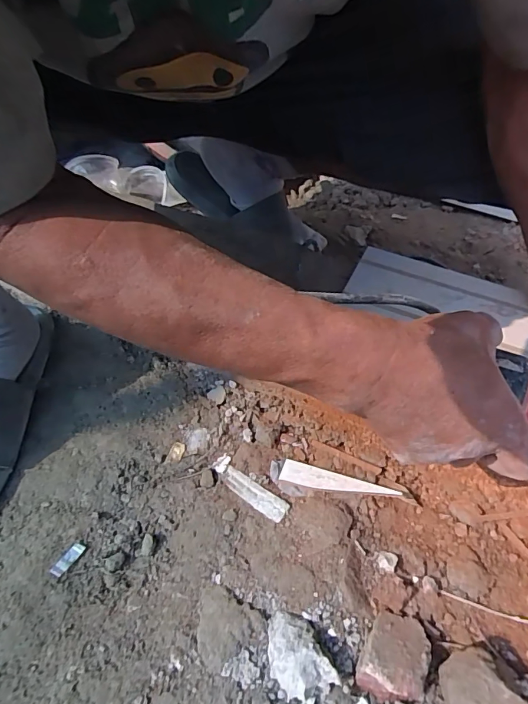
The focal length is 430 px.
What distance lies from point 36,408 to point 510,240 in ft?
2.437

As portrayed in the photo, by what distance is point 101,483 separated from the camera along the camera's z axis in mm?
414

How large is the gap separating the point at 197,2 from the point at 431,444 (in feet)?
0.819

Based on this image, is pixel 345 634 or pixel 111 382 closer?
pixel 345 634

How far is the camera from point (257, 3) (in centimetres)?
21.0

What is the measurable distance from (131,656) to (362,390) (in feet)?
0.892

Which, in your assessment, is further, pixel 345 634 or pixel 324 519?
pixel 324 519

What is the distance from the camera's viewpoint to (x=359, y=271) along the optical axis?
1.504ft

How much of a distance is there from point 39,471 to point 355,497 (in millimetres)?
304

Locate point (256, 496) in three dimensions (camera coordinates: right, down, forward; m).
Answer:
(-0.007, 0.139, 0.404)

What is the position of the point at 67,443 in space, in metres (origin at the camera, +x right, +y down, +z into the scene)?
(-0.199, 0.094, 0.437)

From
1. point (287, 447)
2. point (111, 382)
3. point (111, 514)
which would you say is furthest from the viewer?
point (111, 382)

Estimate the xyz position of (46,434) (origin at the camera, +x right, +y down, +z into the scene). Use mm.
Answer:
(-223, 85, 444)

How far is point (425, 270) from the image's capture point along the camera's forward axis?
1.536 feet

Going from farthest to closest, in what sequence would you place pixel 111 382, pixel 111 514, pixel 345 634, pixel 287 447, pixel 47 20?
pixel 111 382, pixel 287 447, pixel 111 514, pixel 345 634, pixel 47 20

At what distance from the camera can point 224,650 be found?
30.8 centimetres

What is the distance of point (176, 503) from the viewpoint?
16.03 inches

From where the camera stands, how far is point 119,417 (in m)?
0.464

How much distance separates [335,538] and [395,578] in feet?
0.187

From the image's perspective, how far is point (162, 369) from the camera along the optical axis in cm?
49.0

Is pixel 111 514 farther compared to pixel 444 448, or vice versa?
pixel 111 514

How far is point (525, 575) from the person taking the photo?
0.355 metres

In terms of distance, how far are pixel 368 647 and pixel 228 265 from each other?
0.285 m
